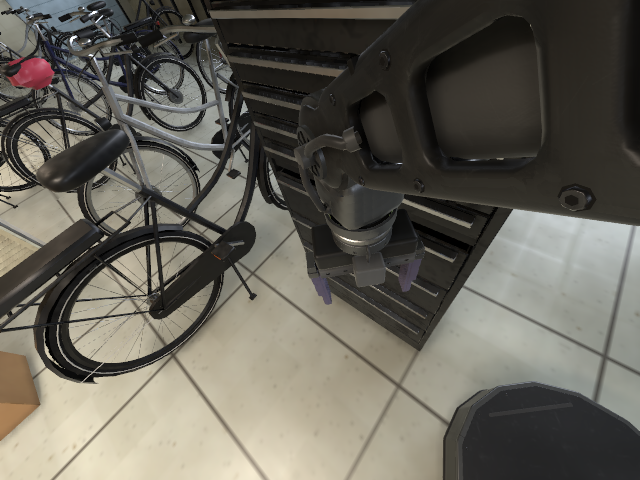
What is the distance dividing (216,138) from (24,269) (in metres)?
1.433

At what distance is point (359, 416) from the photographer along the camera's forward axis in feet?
3.449

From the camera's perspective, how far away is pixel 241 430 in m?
1.095

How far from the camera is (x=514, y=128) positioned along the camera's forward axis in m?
0.062

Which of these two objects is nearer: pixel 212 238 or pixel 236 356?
pixel 236 356

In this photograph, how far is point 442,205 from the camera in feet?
1.498

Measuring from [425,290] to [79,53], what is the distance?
1.727 metres

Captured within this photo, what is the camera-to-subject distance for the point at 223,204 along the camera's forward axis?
2011 millimetres

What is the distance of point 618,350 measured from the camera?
103.0cm

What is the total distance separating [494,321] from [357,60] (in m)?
1.421

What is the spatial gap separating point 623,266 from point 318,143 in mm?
1846

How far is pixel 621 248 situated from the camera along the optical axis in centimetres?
126.8

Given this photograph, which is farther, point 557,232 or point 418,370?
point 557,232

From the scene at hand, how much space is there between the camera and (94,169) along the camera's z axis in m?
0.727

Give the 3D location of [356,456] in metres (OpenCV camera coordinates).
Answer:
(0.144, 0.851, 0.979)

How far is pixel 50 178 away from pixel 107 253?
30.1 centimetres

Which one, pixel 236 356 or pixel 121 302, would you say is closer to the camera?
pixel 236 356

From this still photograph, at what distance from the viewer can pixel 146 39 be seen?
97.1cm

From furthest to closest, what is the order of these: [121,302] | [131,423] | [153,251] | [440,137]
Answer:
[153,251]
[121,302]
[131,423]
[440,137]

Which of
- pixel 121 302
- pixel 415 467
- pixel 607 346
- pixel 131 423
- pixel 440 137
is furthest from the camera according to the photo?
pixel 121 302

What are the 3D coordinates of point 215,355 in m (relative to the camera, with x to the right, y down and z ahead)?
(-0.549, 0.607, 1.308)

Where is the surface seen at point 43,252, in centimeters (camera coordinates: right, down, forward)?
(-84.7, 3.8, 76.3)

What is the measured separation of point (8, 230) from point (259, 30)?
2.338 metres
